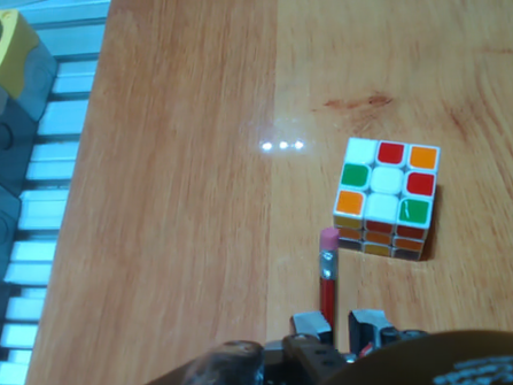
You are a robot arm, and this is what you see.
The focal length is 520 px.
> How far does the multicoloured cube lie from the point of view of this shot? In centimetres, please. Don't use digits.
thirty-one centimetres
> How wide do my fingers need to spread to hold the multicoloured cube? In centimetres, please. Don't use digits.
five centimetres
